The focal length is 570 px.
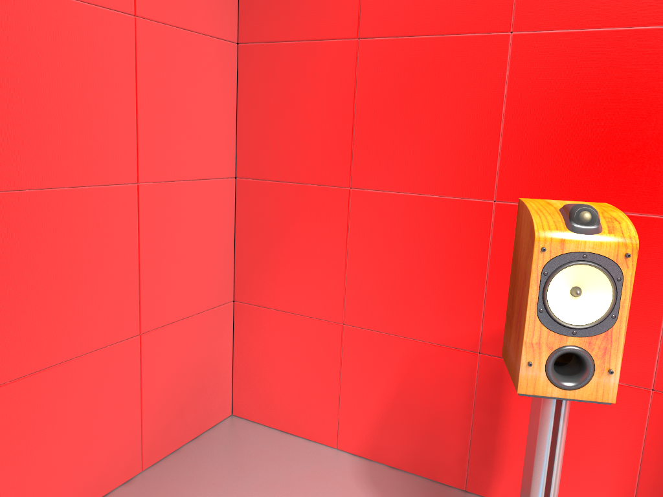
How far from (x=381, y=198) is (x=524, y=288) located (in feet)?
2.61

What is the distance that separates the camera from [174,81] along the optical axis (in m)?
1.89

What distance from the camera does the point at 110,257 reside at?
175cm

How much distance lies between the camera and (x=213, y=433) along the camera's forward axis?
2276mm

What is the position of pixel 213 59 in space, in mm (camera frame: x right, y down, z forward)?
(-418, -674, 2043)

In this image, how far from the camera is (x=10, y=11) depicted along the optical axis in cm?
138

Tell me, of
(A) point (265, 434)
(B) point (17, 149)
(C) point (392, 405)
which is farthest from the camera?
(A) point (265, 434)

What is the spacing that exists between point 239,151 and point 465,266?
0.96 m

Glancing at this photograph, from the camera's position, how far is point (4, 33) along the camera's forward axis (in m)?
1.38

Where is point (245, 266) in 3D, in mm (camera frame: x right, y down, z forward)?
(-341, 73, 2281)

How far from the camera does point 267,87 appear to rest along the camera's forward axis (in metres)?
2.11

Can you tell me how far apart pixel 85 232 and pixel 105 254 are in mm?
100

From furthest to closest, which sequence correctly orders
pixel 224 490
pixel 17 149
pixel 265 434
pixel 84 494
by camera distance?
pixel 265 434, pixel 224 490, pixel 84 494, pixel 17 149

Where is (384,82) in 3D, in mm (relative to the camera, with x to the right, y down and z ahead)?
(176, -549, 1896)

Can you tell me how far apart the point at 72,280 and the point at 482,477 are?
145 cm

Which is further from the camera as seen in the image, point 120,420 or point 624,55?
point 120,420

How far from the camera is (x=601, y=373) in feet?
3.98

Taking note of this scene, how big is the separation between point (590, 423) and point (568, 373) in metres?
0.61

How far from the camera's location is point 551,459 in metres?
1.33

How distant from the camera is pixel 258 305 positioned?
7.48ft

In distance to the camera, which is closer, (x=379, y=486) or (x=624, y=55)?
(x=624, y=55)

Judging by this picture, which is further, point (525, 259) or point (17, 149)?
point (17, 149)

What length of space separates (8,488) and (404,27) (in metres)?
1.77
